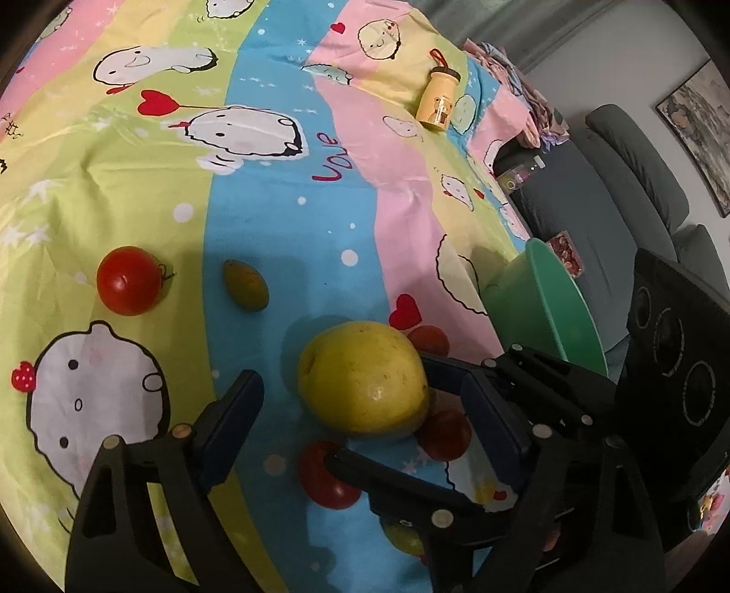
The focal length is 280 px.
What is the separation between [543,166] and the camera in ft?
2.039

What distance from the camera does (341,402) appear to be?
10.3 centimetres

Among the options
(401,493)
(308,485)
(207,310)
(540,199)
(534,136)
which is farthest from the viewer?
(540,199)

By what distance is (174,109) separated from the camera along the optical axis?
0.493 feet

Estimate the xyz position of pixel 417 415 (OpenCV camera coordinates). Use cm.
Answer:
(2.2, 5.1, 11.2)

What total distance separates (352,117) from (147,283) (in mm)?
302

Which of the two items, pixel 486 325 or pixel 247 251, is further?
pixel 486 325

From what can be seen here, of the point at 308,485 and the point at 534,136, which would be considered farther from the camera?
the point at 534,136

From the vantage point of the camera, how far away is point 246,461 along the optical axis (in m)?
0.102

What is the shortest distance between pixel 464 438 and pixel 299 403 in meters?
0.096

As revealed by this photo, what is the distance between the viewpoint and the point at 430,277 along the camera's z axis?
21.2cm

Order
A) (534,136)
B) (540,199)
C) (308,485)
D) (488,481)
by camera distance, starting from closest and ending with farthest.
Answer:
(308,485), (488,481), (534,136), (540,199)

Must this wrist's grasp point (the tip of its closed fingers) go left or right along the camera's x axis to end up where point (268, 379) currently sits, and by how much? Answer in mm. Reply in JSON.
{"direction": "left", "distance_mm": 48}

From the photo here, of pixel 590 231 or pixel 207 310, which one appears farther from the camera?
pixel 590 231

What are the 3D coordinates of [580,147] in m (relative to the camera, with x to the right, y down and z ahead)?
(0.782, -0.552, 0.681)

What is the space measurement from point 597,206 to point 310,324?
93.6 cm

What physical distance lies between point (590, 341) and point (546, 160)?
675mm

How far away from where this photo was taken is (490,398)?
0.281ft

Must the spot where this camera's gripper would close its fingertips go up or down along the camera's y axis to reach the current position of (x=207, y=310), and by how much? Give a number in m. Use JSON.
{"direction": "up", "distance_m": 0.029}

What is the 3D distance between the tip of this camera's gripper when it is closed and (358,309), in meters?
0.055

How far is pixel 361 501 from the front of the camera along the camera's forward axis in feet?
0.385

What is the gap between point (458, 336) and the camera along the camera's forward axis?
7.68 inches

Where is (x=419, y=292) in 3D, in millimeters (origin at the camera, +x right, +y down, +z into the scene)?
(40, -4, 206)

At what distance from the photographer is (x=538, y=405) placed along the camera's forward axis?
0.359 ft

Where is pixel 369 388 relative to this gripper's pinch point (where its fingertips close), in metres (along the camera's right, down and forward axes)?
(0.001, -0.001, -0.028)

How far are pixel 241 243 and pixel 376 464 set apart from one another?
0.127 m

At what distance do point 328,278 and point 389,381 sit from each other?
8.9cm
